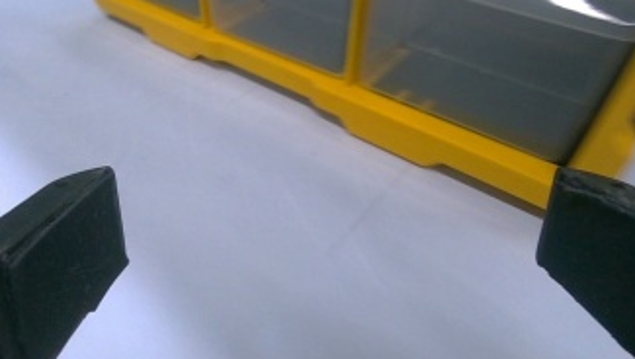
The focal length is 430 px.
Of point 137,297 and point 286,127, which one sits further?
point 286,127

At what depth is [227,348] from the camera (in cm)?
15.7

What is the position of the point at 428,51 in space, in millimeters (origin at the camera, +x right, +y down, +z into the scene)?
(53, -62, 205)

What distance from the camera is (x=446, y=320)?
0.171 m

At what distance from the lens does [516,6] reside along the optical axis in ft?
0.537

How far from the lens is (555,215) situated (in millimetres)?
88

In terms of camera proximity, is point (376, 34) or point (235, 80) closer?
point (376, 34)

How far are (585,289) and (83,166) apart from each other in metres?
0.227

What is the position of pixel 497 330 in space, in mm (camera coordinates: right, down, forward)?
(70, 59, 170)

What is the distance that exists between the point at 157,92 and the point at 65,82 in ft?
0.220

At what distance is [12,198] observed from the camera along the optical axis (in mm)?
203

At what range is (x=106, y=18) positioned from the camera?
14.01 inches

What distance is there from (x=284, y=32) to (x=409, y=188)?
0.118 meters

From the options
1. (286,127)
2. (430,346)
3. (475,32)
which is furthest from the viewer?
(286,127)

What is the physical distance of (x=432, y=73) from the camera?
212 millimetres

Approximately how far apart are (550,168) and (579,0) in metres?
0.075

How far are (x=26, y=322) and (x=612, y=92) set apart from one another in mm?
197

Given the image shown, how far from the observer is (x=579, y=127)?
18.5 centimetres

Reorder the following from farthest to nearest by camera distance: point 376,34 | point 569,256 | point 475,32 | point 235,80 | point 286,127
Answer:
1. point 235,80
2. point 286,127
3. point 376,34
4. point 475,32
5. point 569,256

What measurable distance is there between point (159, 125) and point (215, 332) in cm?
14.0

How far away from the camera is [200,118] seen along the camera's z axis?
0.848 ft

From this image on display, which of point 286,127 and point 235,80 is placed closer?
point 286,127

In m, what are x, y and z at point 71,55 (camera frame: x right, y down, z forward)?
(-0.187, -0.094, 0.308)
